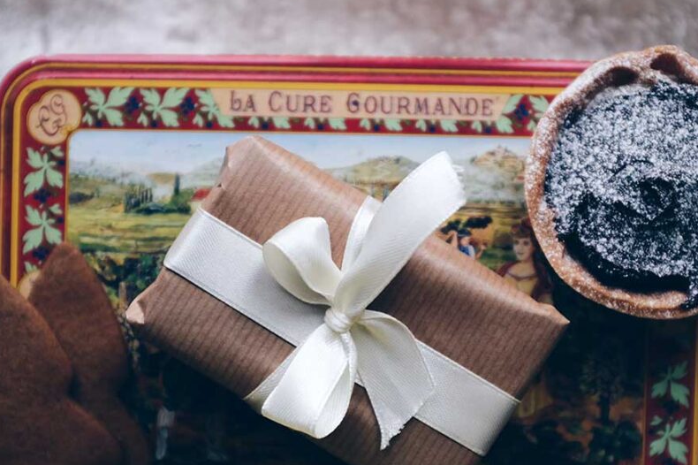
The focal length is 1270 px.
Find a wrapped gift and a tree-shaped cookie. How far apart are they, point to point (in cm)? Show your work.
Wrapped gift: pixel (351, 317), depth ~ 38.9 cm
Tree-shaped cookie: pixel (18, 417), depth ~ 42.1 cm
Offset across the image ~ 11.6 cm
Depth offset = 42.1 - 38.9 = 3.2 cm
Distance = sqrt(offset across the image**2 + depth offset**2) = sqrt(11.6**2 + 3.2**2) = 12.0 cm
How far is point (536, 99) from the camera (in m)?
0.44
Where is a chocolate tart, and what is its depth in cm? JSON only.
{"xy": [661, 181], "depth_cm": 39.0}
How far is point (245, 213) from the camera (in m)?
0.40
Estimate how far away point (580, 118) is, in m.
0.40
